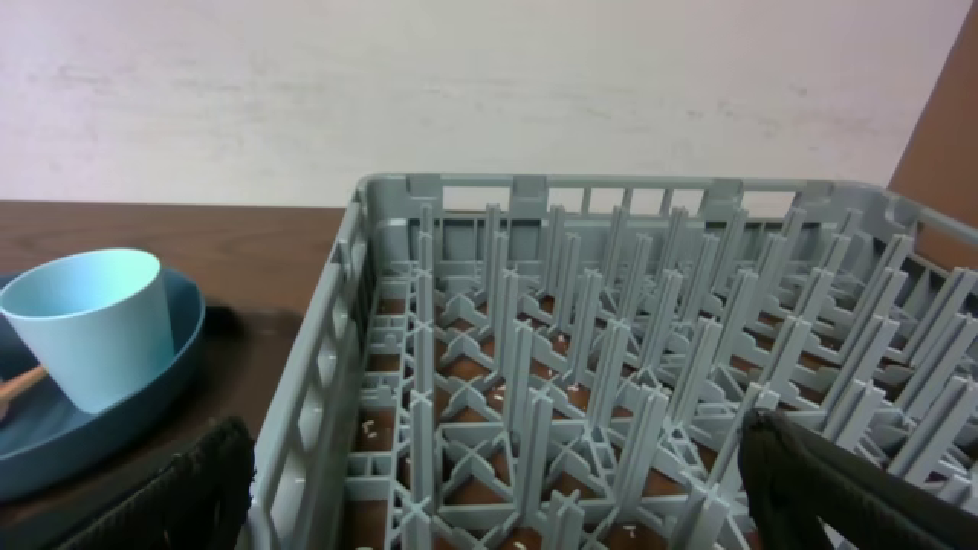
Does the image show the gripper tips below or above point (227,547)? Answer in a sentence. In the image, the gripper tips are above point (227,547).
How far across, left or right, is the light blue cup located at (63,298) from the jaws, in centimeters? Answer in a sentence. The lateral move that lines the hand up with the light blue cup located at (63,298) is 25.7 centimeters left.
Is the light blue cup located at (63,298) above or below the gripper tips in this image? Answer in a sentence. The light blue cup located at (63,298) appears above the gripper tips in the image.
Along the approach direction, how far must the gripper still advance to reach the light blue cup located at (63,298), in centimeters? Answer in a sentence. Looking down the gripper's axis, the fingertips are behind the light blue cup located at (63,298) by 19.0 centimeters.
